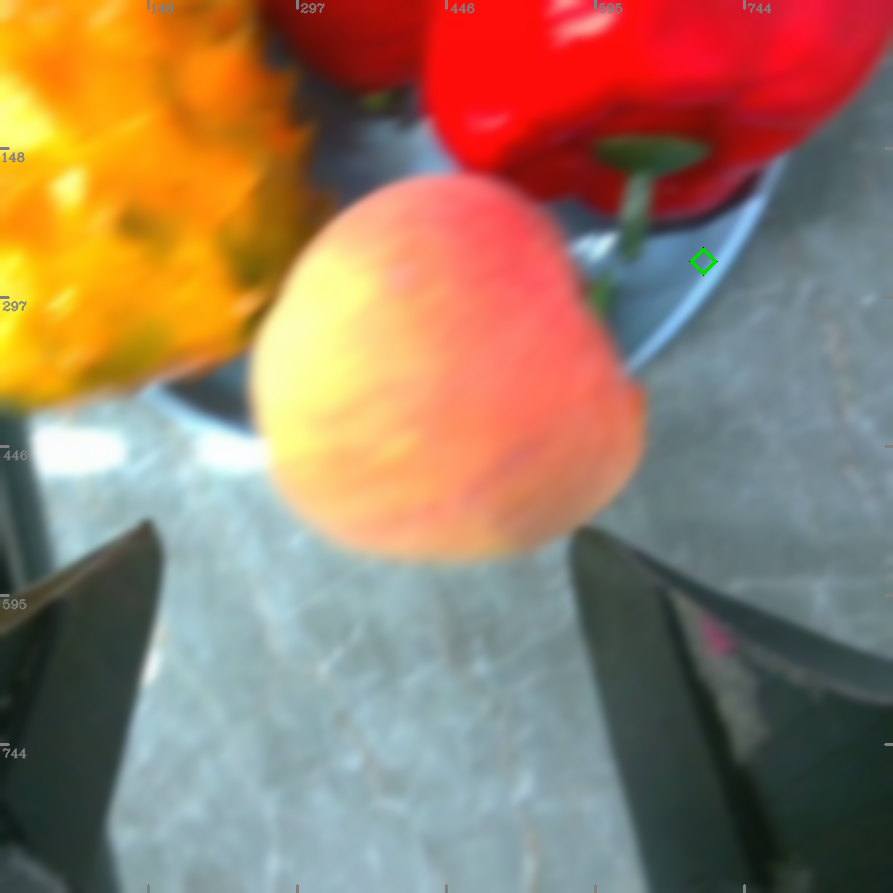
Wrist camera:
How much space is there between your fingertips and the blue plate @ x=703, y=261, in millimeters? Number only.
96

